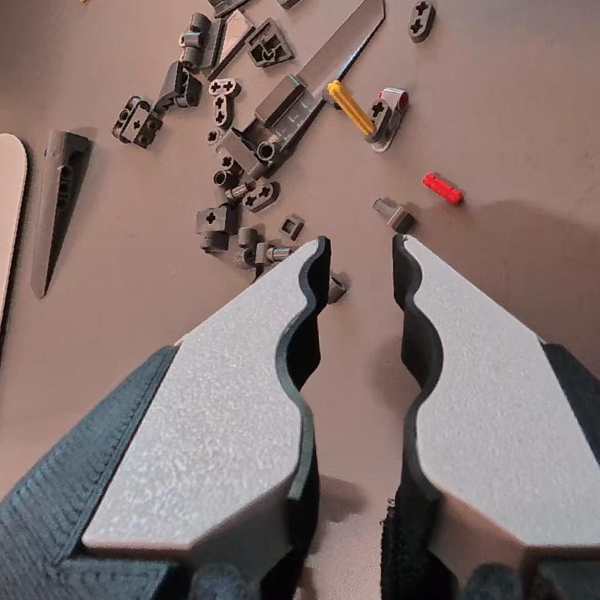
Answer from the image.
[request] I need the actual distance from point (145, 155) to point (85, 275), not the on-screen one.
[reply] 0.066 metres
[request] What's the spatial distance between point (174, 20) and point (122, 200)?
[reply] 0.095 metres
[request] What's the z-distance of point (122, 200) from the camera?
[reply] 0.269 metres
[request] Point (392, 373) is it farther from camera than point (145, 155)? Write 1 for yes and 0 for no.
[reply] 0
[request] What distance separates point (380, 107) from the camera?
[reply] 0.188 metres
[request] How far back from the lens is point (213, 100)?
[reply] 0.248 metres
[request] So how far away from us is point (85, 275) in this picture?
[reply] 0.274 metres
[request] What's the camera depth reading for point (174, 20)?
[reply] 0.273 metres
